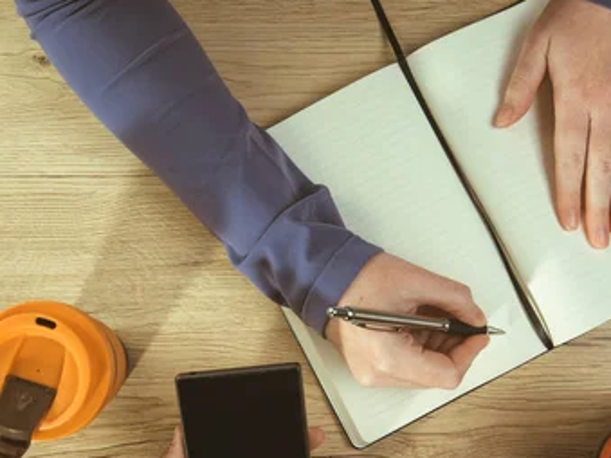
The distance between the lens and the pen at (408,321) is 73.2 centimetres.
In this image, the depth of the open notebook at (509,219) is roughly 80.4 centimetres.
